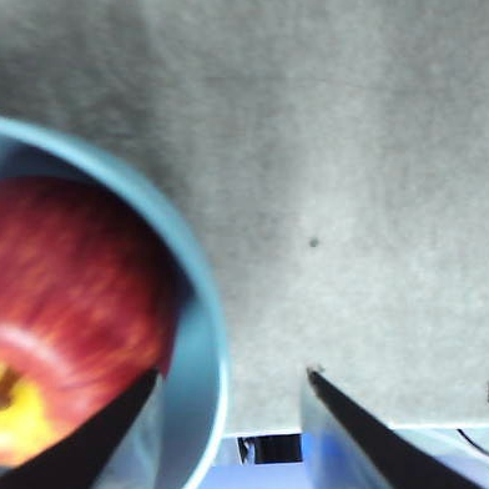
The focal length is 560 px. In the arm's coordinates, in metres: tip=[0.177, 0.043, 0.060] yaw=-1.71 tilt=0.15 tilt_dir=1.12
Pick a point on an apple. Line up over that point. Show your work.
Apple: pixel (15, 328)
Spot straight below the gripper: (235, 382)
Error right in the image: about -0.043 m
Error up in the image: about 0.018 m
Image right, in the arm's axes = (cos(yaw), sin(yaw)) = (cos(-1.71), sin(-1.71)) = (-0.139, -0.990)
Image up, in the arm's axes = (-sin(yaw), cos(yaw)) = (0.990, -0.139)
Move = error right * image right + error up * image up = -0.043 * (-0.139, -0.990) + 0.018 * (0.990, -0.139) = (0.024, 0.040) m
Goal = tip + move = (0.177, 0.043) + (0.024, 0.040) = (0.201, 0.083) m
Distance to move = sqrt(0.024^2 + 0.040^2) = 0.047 m
Already lined up (within 0.02 m)? 0.047 >= 0.02, so no
